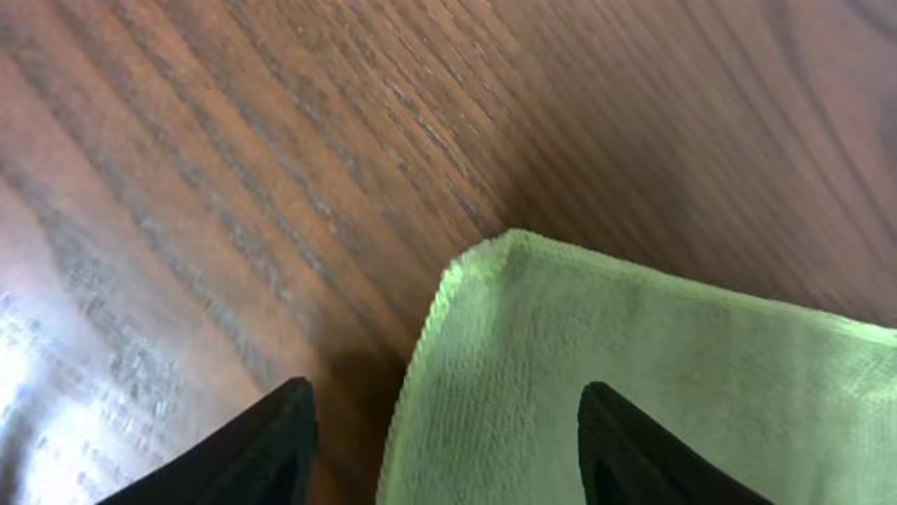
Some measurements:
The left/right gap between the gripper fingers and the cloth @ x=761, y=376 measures 0.10 metres right.
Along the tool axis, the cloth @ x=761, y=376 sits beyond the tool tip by 0.05 metres.
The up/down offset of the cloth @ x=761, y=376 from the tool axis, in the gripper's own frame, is 0.03 metres down.
